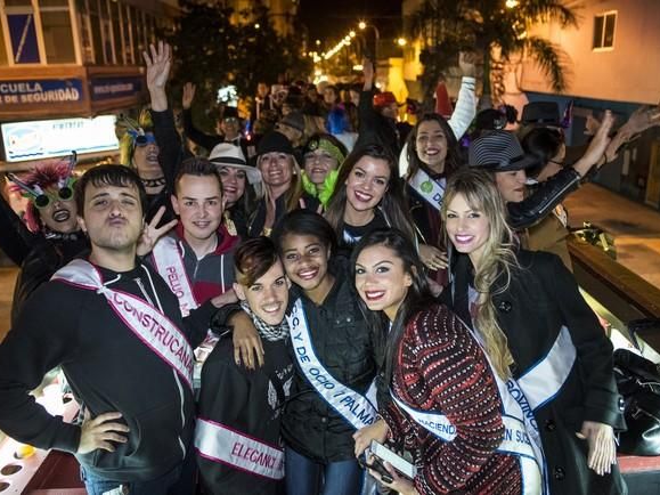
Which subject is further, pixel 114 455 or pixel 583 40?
pixel 583 40

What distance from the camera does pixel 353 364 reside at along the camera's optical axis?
2.94 meters

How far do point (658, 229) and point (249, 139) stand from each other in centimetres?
1122

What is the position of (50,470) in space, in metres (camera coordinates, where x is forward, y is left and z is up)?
(3.27, 1.68, -1.34)

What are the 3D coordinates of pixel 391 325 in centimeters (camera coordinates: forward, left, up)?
(249, -29, -36)

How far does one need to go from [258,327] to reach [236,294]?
31cm

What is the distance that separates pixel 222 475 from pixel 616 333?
3.29 m

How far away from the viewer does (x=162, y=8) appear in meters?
20.0

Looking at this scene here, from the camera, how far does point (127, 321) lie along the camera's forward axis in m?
2.41

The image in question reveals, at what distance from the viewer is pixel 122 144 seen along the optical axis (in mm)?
5479

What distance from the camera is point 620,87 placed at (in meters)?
15.5

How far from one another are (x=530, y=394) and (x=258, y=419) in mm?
1381

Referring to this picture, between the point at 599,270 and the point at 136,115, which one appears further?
the point at 136,115

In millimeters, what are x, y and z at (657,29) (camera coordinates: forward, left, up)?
(13770, -8534, 5694)

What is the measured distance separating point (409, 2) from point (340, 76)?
9218 mm

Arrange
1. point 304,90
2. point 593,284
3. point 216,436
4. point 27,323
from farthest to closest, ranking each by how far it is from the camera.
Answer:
point 304,90, point 593,284, point 216,436, point 27,323

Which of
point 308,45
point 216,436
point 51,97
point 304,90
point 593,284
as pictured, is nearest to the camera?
point 216,436

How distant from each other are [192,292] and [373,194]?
1.44 metres

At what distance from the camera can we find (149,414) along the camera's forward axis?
8.05ft

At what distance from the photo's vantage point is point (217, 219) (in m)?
3.56

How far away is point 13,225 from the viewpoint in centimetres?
333

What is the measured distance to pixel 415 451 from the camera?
8.49ft

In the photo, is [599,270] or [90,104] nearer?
[599,270]
